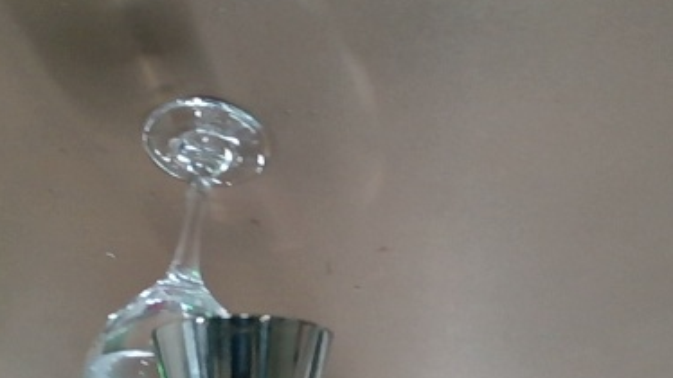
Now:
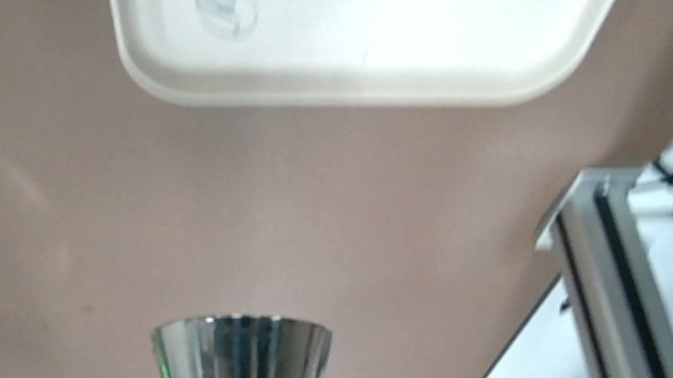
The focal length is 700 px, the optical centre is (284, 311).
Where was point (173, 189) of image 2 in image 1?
[547, 75]
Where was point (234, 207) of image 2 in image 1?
[622, 101]
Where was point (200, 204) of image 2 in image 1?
[576, 97]
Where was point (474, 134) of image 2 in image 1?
out of view
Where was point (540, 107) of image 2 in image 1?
out of view
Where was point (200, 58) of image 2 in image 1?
out of view
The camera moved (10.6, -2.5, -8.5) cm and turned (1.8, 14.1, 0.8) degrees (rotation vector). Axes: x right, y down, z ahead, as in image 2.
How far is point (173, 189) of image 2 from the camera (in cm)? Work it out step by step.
Same point in image 1: (547, 75)
Lens distortion: small
With the camera's turn undone = (547, 75) rotated by (-1.8, -14.1, -0.8) degrees = (359, 110)
Shift in x = 359 - 173 = 186 px
Pixels from centre = 359 - 284 = 75 px
Depth = (focal length · move right - pixels from centre · move ahead) / shift = (700 · 10.6 - 75 · (-8.5)) / 186 = (7420 - (-637.5)) / 186 = 8057.5 / 186 = 43.3 cm
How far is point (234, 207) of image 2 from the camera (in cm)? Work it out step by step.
Same point in image 1: (622, 101)
Lens distortion: small
With the camera's turn undone = (622, 101) rotated by (-1.8, -14.1, -0.8) degrees = (424, 137)
Shift in x = 424 - 234 = 190 px
Pixels from centre = 424 - 284 = 140 px
Depth = (focal length · move right - pixels from centre · move ahead) / shift = (700 · 10.6 - 140 · (-8.5)) / 190 = (7420 - (-1190)) / 190 = 8610 / 190 = 45.3 cm
